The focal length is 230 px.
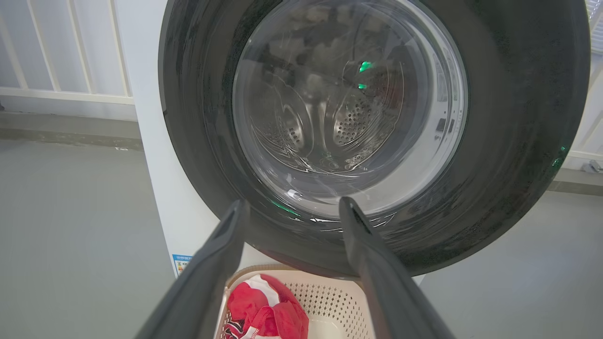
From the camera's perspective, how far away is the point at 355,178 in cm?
41.9

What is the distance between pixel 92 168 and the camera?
3.023 ft

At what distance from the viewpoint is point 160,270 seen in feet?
1.853

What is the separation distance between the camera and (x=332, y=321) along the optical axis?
0.494 meters

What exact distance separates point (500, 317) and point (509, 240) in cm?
36.3

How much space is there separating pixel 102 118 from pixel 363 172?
1322 millimetres

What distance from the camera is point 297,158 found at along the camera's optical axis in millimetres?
403

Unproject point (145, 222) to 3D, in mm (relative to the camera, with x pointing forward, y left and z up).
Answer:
(702, 466, -175)

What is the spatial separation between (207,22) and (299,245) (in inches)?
13.30

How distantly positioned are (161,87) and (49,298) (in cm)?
56.1

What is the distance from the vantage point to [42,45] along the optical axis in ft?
2.962

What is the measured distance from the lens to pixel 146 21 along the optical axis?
0.284 m

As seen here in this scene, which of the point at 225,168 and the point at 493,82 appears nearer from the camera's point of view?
the point at 493,82

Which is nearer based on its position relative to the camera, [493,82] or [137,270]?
[493,82]

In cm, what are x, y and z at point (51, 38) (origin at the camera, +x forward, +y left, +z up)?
(88.8, 100.4, 51.0)

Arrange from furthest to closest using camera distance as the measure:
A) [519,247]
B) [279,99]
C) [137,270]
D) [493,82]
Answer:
1. [519,247]
2. [137,270]
3. [279,99]
4. [493,82]

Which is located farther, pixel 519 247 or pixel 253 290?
pixel 519 247

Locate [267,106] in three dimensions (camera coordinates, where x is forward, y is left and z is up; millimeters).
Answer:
(359, 51, 88)

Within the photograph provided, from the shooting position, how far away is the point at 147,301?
0.498 meters

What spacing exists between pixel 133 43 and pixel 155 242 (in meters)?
0.541

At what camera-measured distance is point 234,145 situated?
0.356 m

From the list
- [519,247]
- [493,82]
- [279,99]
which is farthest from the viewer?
[519,247]

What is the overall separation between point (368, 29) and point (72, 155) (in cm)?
127.7
